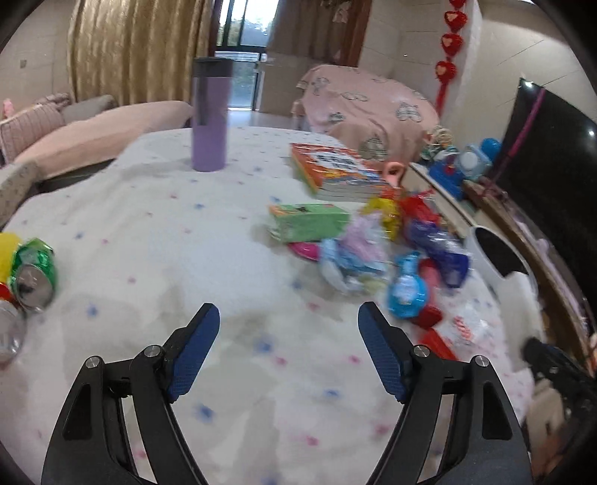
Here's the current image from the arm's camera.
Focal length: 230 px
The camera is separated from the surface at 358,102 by 136.9 cm.
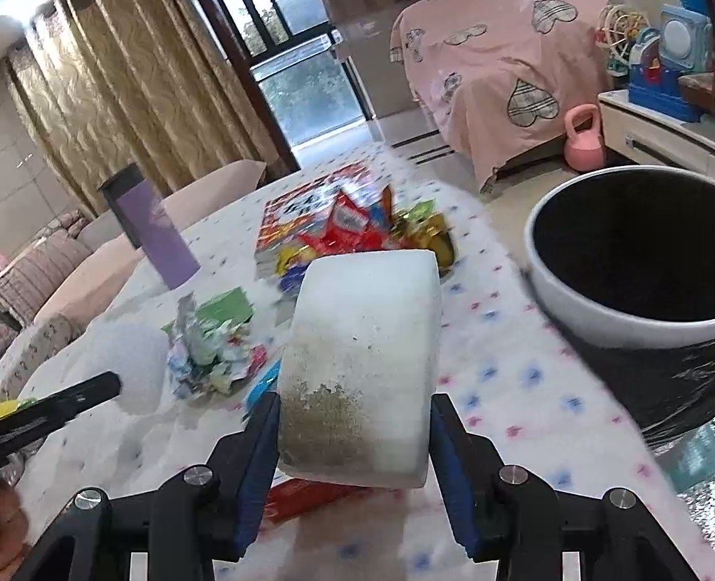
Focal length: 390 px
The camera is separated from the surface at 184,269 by 53.1 cm.
